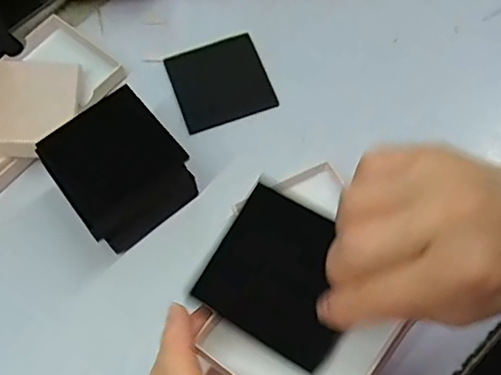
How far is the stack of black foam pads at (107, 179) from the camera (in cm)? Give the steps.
Edges: (81, 112), (160, 224)
True size: about 9.1 cm
Size in pixels = sqrt((160 - 81)^2 + (224 - 112)^2) = 137 px
Focal length: about 550 px
Distance from the camera = focal length * true size / size in pixels = 550 * 9.1 / 137 = 36.5 cm
